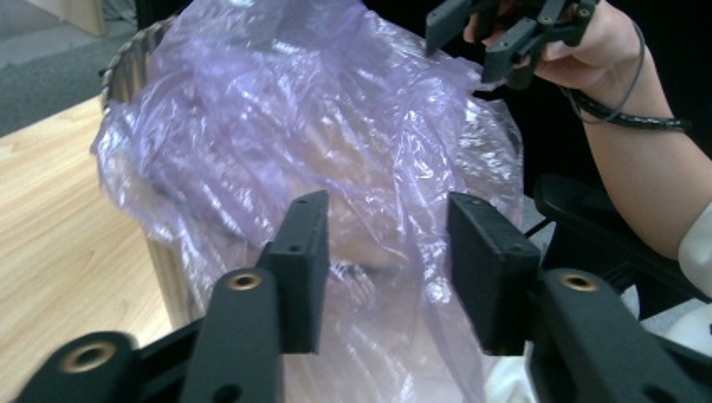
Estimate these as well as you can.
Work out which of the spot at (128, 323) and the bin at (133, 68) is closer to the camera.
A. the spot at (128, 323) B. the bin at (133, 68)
B.
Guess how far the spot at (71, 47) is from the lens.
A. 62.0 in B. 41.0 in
A.
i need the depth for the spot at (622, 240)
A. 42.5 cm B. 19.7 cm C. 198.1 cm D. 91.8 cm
A.
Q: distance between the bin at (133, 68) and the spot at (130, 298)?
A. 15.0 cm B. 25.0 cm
B.
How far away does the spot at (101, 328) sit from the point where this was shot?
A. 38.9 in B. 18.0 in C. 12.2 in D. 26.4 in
C.
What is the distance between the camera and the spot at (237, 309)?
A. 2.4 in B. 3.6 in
A.
